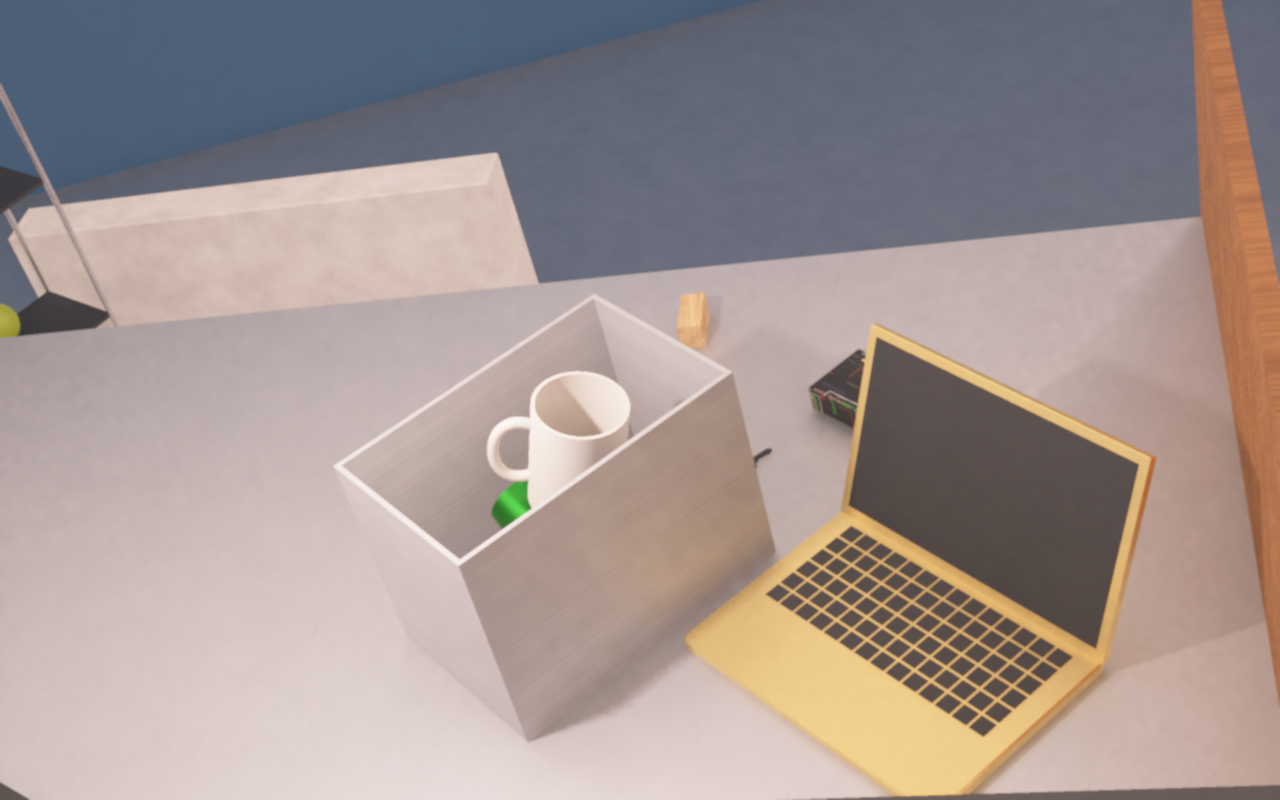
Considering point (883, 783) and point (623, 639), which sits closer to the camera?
point (883, 783)

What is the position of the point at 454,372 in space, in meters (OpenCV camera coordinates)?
(-0.208, -0.031, 2.095)

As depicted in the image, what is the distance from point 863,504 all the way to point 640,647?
9.77 inches

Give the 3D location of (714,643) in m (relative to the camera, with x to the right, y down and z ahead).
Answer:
(0.067, 0.217, 1.669)

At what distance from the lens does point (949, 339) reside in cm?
194.6

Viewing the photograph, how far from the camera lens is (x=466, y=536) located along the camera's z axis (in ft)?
5.816

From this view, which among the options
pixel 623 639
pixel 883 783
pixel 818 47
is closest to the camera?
pixel 883 783

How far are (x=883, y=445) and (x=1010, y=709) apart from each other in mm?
283

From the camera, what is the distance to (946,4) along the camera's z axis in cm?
402.0

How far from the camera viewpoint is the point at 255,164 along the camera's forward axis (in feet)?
13.624

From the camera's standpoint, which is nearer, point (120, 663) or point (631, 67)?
point (120, 663)

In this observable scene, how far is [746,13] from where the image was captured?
4.190 meters

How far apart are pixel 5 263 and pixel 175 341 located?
77.69 inches

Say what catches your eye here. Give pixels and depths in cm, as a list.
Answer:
- block [693, 320]: 202.0 cm

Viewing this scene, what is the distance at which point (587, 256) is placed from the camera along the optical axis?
3574 mm

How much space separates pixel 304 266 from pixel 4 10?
4.836 feet

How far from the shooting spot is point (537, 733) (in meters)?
1.646

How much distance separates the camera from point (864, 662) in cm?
161.2
